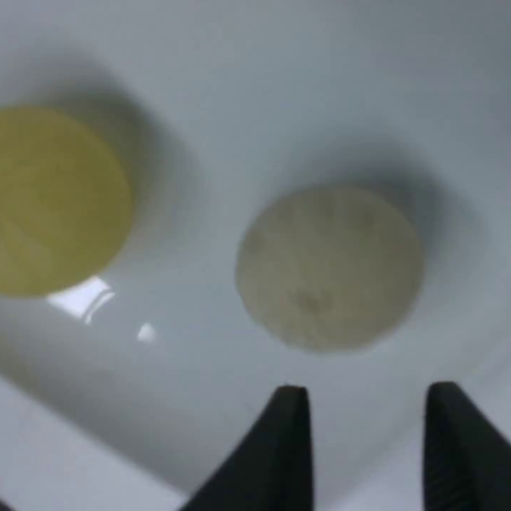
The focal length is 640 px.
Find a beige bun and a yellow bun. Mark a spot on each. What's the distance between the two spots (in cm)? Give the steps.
Beige bun: pixel (329, 266), depth ≈ 18.6 cm
Yellow bun: pixel (24, 197), depth ≈ 18.9 cm
Offset in the image plane ≈ 9.1 cm
Depth offset = 18.9 − 18.6 = 0.3 cm
Distance = √(offset in the image plane² + depth offset²) = √(9.1² + 0.3²) = 9.1 cm
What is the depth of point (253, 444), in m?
0.093
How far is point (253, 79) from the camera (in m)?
0.209
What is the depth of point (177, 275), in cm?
22.9
